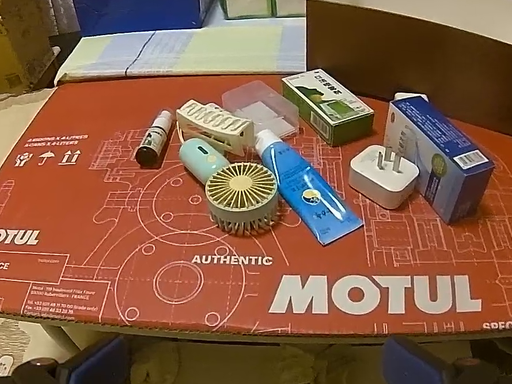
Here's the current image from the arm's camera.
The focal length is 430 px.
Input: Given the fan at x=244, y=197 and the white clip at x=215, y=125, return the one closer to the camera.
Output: The fan.
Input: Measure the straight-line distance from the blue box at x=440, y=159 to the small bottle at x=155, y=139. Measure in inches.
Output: Approximately 11.3 in.
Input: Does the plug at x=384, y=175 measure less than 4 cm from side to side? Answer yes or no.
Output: No.
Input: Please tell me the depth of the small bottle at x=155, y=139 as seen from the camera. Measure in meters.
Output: Approximately 0.442 m.
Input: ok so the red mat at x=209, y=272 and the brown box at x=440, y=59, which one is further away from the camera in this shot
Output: The brown box.
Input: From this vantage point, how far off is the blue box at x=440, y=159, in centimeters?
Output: Approximately 35.1 cm.
